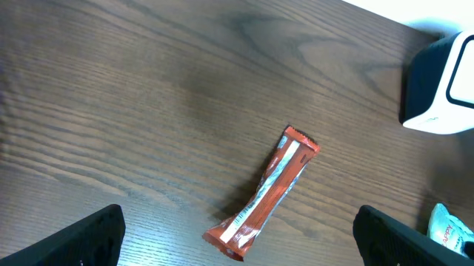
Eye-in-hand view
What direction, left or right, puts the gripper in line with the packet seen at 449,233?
Right.
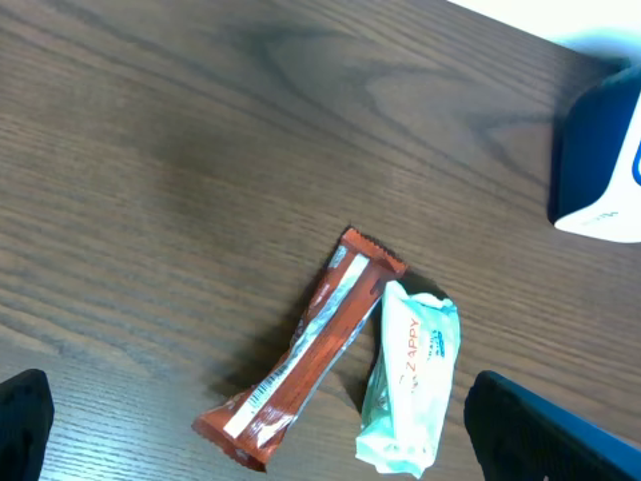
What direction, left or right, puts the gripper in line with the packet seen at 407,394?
Right.
